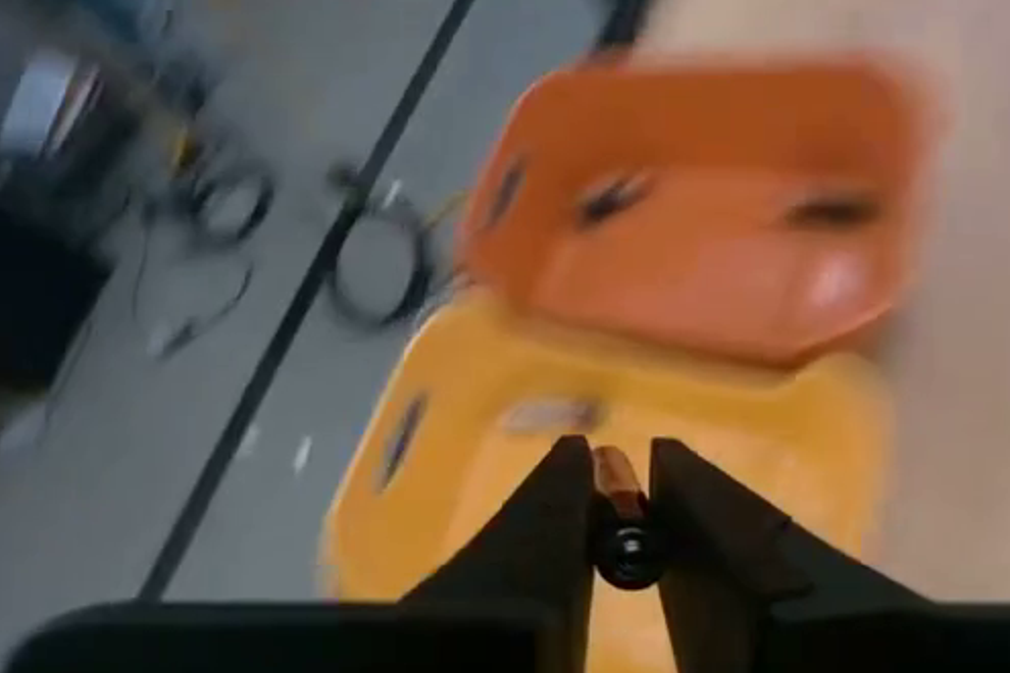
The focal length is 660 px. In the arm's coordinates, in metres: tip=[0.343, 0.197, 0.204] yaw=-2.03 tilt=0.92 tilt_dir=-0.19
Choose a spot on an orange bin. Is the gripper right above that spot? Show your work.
Orange bin: pixel (686, 221)
Where the gripper would land: (761, 626)
Error right in the image ≈ -0.010 m
Error up in the image ≈ 0.215 m
Image right, in the arm's axes = (cos(yaw), sin(yaw)) = (cos(-2.03), sin(-2.03)) = (-0.443, -0.896)
Image up, in the arm's axes = (-sin(yaw), cos(yaw)) = (0.896, -0.443)
Move = error right × image right + error up × image up = -0.010 × (-0.443, -0.896) + 0.215 × (0.896, -0.443) = (0.197, -0.086) m
Goal = tip + move = (0.343, 0.197) + (0.197, -0.086) = (0.540, 0.111) m
Distance to move = √(0.197² + (-0.086)²) = 0.215 m
Lined up (within 0.02 m)? 0.215 ≥ 0.02, so no
